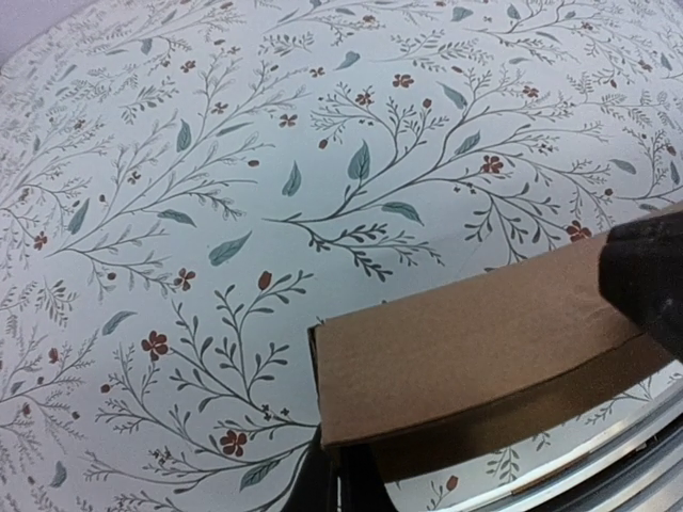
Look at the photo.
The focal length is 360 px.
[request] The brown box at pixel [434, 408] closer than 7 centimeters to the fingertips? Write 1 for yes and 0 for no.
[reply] 1
